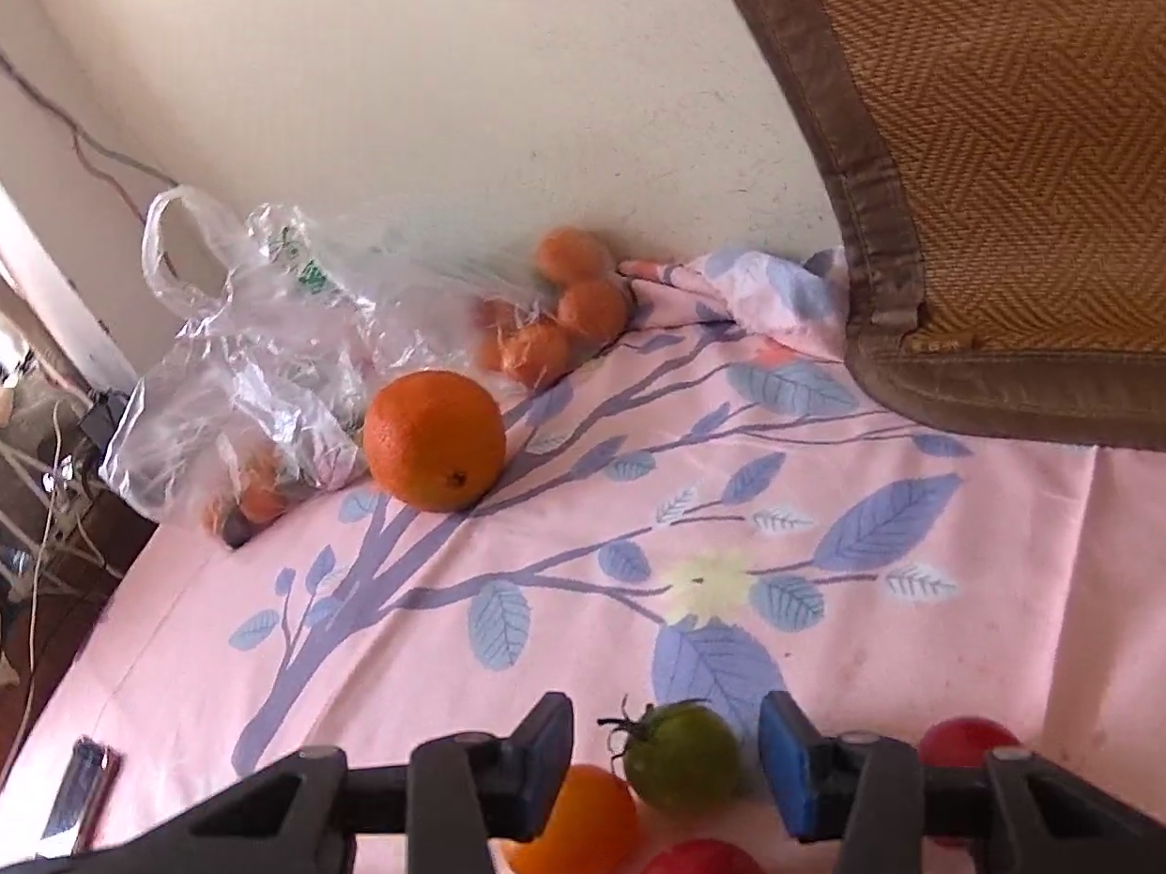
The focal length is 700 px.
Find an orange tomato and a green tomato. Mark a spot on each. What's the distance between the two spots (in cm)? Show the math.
Orange tomato: at (576, 828), depth ≈ 15.3 cm
Green tomato: at (682, 755), depth ≈ 15.8 cm
Offset in the image plane ≈ 3.0 cm
Depth offset = 15.8 − 15.3 = 0.5 cm
Total distance = √(offset in the image plane² + depth offset²) = √(3.0² + 0.5²) = 3.0 cm
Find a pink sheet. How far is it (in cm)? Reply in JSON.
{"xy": [1147, 598], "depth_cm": 15.0}
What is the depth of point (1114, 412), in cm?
19.2
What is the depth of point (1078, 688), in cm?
14.3
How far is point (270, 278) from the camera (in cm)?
37.4
